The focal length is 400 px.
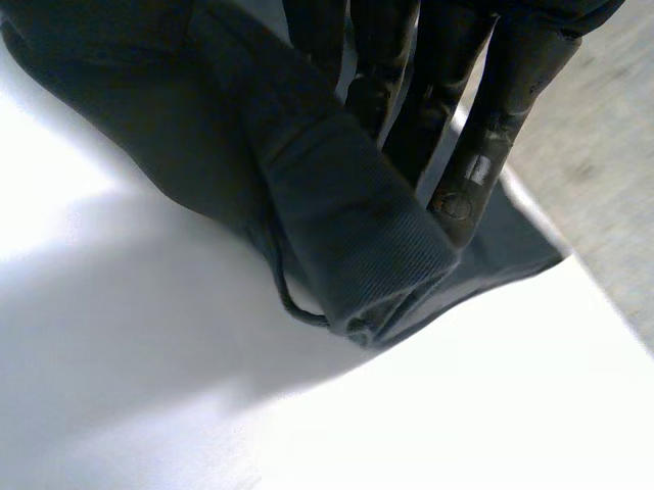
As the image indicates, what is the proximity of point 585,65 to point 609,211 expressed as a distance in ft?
0.62

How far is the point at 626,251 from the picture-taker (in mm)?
512

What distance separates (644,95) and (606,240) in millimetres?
180

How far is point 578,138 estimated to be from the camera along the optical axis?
522mm

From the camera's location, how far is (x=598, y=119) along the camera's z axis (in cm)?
50.6

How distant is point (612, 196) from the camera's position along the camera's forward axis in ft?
1.68

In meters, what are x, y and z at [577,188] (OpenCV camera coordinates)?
(0.340, -0.071, 0.533)

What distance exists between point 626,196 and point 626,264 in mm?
89

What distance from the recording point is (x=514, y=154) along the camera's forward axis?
22.57 inches

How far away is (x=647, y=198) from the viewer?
491 mm

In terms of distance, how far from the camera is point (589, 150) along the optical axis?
518 millimetres

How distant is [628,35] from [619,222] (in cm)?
22.4

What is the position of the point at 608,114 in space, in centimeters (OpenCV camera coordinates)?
(35.7, -15.9, 49.9)

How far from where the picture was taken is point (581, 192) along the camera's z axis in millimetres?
532

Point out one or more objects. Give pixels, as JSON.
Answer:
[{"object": "shorts", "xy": [337, 214]}]
